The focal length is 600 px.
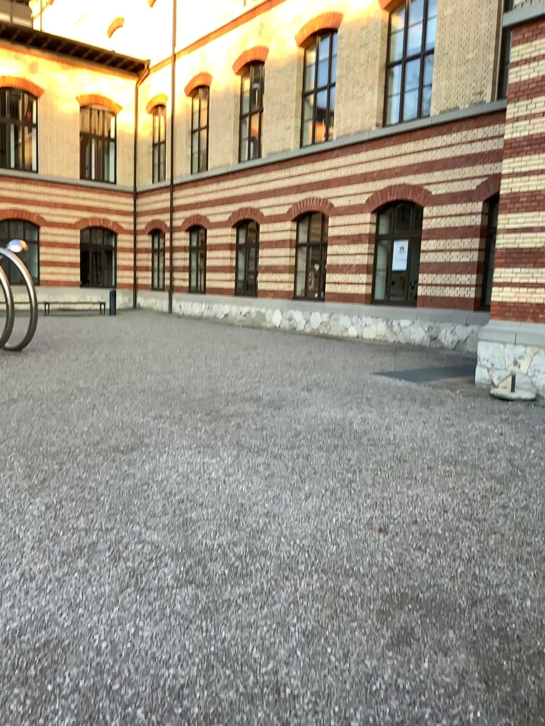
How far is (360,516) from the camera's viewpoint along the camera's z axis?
155 inches

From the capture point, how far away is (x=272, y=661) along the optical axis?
2.47 meters

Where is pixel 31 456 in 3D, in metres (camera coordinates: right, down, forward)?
(-1.87, 0.79, 4.69)

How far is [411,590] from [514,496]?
61.5 inches

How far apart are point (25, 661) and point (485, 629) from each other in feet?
6.47

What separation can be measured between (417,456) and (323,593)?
7.03 feet

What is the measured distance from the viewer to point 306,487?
4.36 metres

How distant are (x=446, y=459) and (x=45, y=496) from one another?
3.03 m

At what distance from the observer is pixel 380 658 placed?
2.49m

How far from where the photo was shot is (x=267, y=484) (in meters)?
4.39

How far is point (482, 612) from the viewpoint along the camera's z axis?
2840 millimetres

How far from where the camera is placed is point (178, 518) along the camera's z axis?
12.6ft

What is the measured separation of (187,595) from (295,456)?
2.08 metres

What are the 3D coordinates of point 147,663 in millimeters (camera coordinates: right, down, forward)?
(-500, 1248, 2434)

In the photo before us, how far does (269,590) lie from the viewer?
3.02 m

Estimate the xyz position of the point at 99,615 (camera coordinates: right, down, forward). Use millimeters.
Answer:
(-786, 1191, 2752)

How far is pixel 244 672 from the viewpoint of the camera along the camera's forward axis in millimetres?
2404
